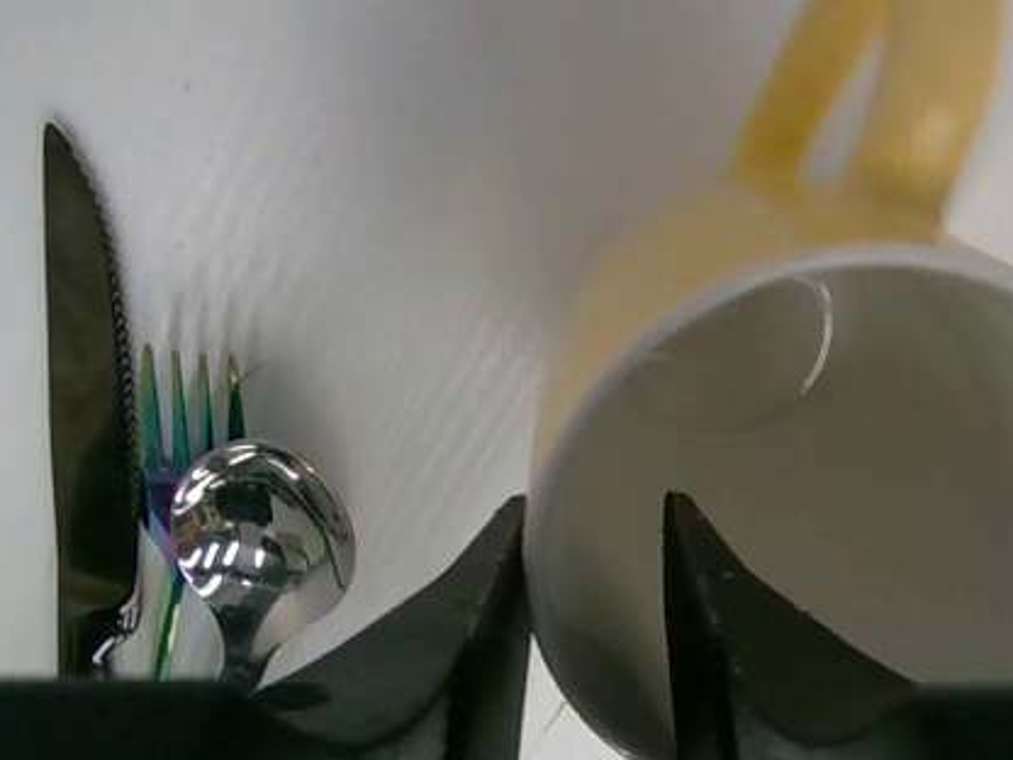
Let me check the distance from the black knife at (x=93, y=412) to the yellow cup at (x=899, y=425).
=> 0.168 metres
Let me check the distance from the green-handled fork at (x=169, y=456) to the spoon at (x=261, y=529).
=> 0.036 metres
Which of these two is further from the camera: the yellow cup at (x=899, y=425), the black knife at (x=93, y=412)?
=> the black knife
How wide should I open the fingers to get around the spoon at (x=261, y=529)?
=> 0.038 metres
